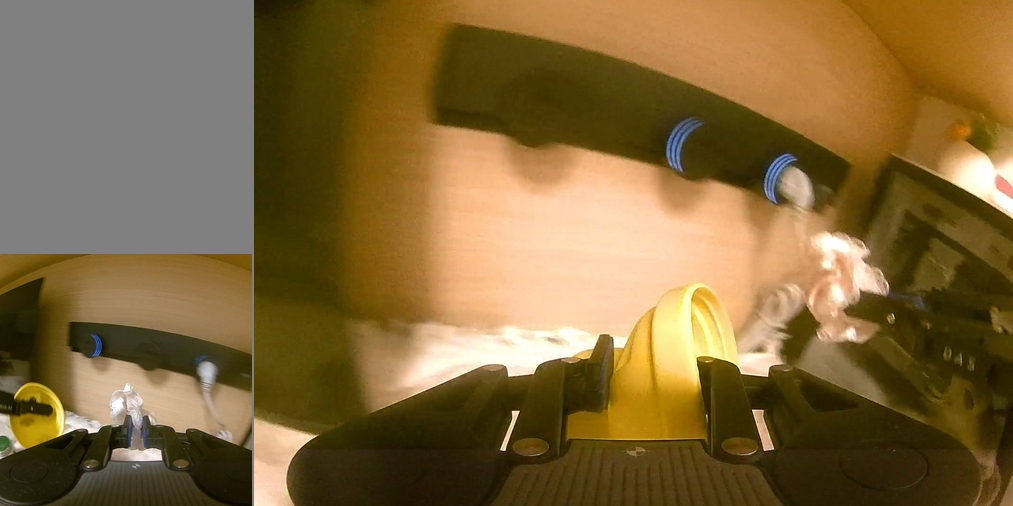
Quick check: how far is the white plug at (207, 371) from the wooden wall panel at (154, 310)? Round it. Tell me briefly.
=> Straight line: 17cm.
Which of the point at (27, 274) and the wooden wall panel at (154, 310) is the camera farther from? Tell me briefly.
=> The point at (27, 274) is further.
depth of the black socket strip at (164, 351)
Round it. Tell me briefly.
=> Roughly 31cm.
